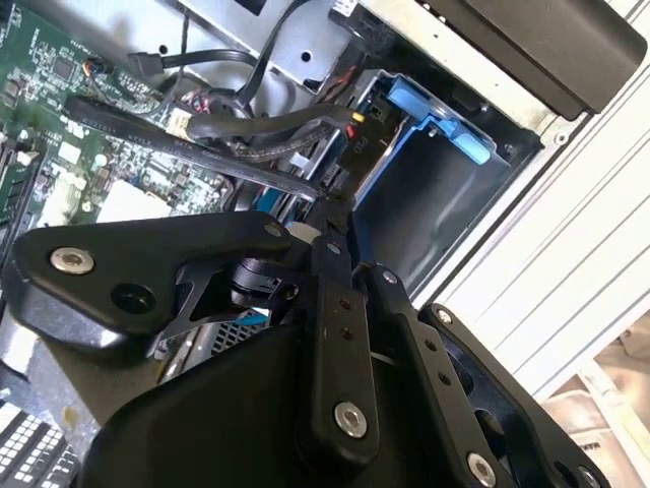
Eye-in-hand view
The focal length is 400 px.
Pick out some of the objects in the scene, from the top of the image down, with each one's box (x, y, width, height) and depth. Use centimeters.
black plastic part: [427, 0, 220, 120]; 13.8 cm
green circuit board: [0, 2, 233, 226]; 30.0 cm
black plastic part: [329, 8, 68, 48]; 15.7 cm
black plastic part: [128, 52, 37, 26]; 24.3 cm
blue drive bracket: [388, 77, 108, 89]; 15.4 cm
black plastic part: [354, 132, 161, 162]; 22.9 cm
black plastic part: [2, 212, 288, 141]; 7.2 cm
black plastic part: [419, 305, 190, 183]; 8.1 cm

